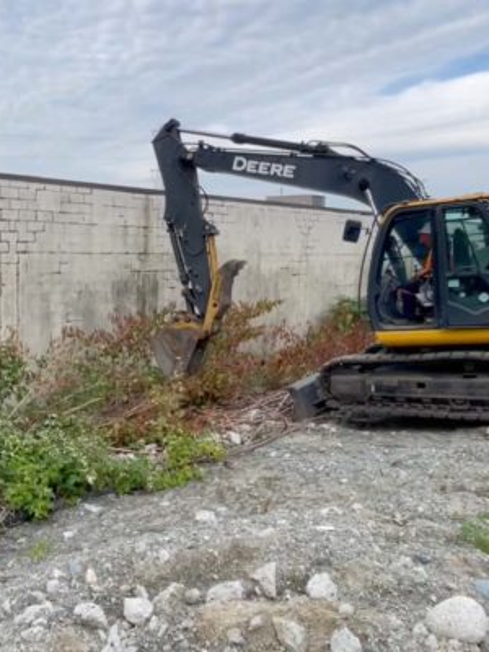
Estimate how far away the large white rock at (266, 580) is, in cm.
311.0
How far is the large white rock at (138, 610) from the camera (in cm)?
294.3
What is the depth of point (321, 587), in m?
3.016
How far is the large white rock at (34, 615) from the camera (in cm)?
296.7
